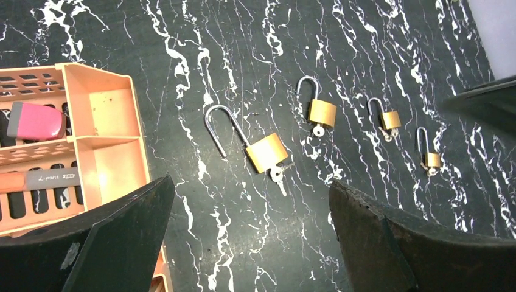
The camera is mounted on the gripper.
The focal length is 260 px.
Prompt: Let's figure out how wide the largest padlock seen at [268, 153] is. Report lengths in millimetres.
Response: 57 mm

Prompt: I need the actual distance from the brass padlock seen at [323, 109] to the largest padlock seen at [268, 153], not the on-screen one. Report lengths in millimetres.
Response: 128 mm

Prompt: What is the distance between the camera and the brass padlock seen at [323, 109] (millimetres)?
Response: 448 mm

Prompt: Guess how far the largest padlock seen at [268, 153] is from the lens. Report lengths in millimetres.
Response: 409 mm

